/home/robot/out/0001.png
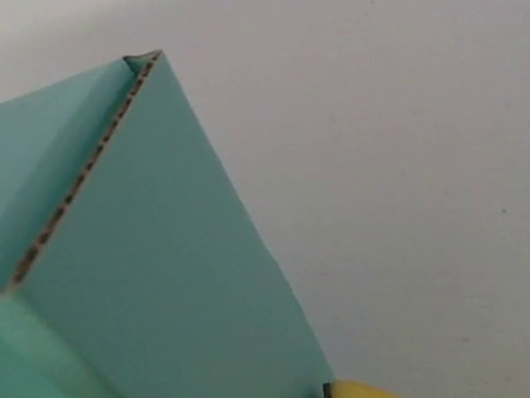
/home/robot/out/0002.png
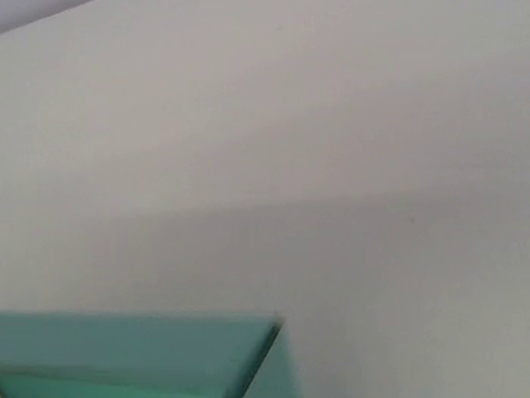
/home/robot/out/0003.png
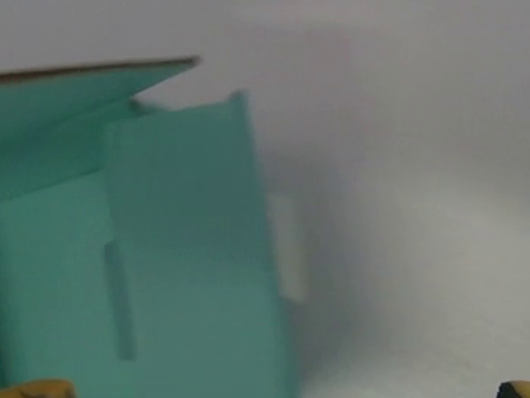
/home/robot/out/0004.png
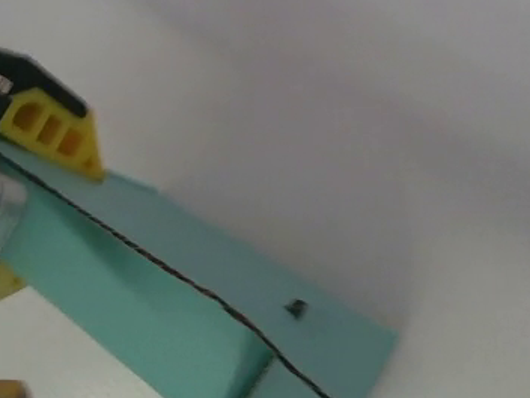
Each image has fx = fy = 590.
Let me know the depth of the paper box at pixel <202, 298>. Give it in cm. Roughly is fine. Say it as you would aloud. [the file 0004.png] fifteen centimetres
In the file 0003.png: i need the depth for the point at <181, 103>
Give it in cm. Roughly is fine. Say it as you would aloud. twenty-four centimetres
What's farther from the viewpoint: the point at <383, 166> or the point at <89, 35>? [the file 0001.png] the point at <89, 35>
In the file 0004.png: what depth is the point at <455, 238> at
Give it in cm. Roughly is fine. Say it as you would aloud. twenty-six centimetres
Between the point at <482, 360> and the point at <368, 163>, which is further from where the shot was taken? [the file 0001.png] the point at <368, 163>
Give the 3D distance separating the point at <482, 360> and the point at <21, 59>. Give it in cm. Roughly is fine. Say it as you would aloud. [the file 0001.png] nineteen centimetres
